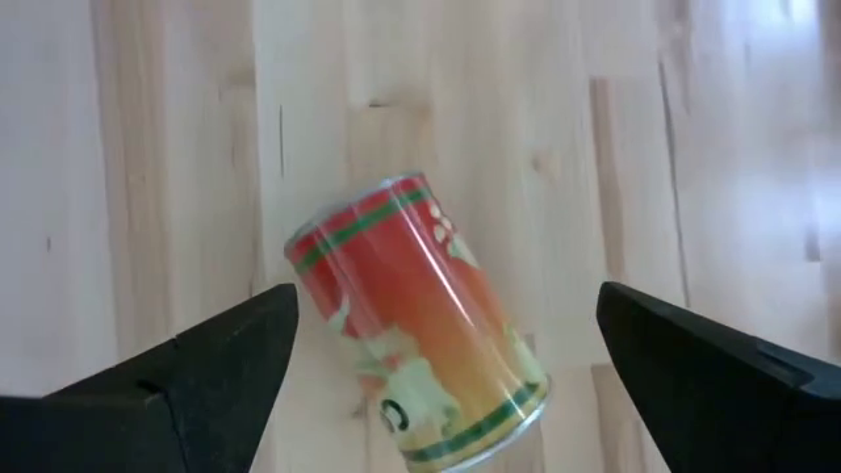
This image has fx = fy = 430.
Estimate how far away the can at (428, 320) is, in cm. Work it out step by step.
Actual size ≈ 5.9 cm
Edges: (354, 364), (488, 286)
Size in the image = √((488 - 354)² + (364 - 286)²) = 155 px
Distance from the camera = focal length · actual size / size in the image = 430 · 5.9 / 155 = 16.4 cm
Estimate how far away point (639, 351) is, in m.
0.091
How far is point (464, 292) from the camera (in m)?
0.161
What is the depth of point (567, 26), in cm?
23.7
